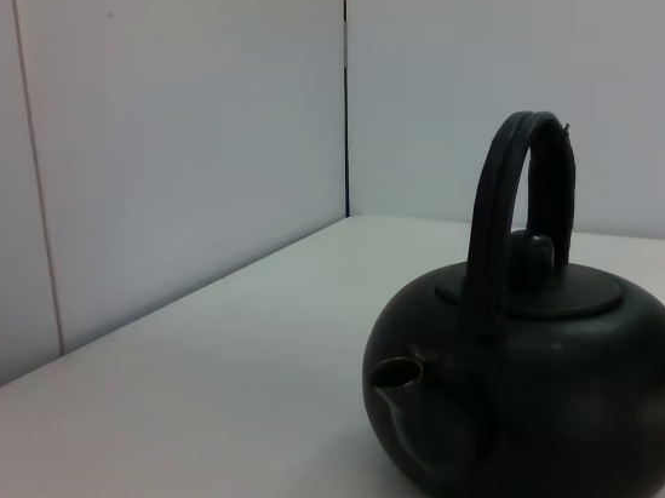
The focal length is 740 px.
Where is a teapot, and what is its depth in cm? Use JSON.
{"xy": [542, 416], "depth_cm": 26.3}
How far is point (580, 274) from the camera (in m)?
0.312
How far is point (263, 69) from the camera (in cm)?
65.3
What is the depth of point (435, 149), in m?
0.761
